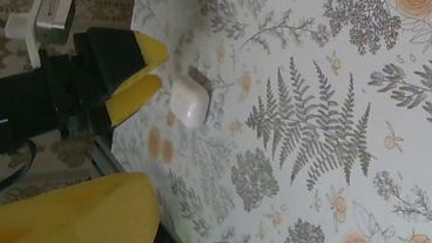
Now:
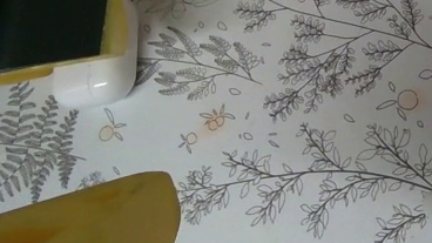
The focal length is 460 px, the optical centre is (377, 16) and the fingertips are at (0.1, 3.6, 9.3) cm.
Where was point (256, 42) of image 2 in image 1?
out of view
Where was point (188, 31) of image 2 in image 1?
out of view
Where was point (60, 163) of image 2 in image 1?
[360, 156]
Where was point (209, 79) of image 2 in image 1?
out of view
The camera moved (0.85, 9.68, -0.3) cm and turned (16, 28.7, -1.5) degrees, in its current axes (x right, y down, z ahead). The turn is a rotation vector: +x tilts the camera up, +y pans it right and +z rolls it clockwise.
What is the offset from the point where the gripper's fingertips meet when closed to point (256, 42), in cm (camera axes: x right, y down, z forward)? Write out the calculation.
Match in image 1: out of view, so can't triangulate
Depth ~ 23.1 cm
Right of the camera = (x - centre x) * depth / focal length = (256 - 377) * 23.1 / 460 = -6.1 cm
Down from the camera = (y - centre y) * depth / focal length = (42 - 16) * 23.1 / 460 = 1.3 cm
Offset = (right, down, depth) - fingertips = (-6.1, 1.3, 23.1) - (0.1, 3.6, 9.3) = (-6.2, -2.3, 13.8) cm
If I closed now, would that point be between the fingertips? no
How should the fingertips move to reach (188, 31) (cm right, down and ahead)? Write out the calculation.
Match in image 1: out of view, so can't triangulate
Depth ~ 24.5 cm
Right of the camera = (x - centre x) * depth / focal length = (188 - 377) * 24.5 / 460 = -10.1 cm
Down from the camera = (y - centre y) * depth / focal length = (31 - 16) * 24.5 / 460 = 0.8 cm
Offset = (right, down, depth) - fingertips = (-10.1, 0.8, 24.5) - (0.1, 3.6, 9.3) = (-10.2, -2.8, 15.2) cm
If I closed now, would that point be between the fingertips? no
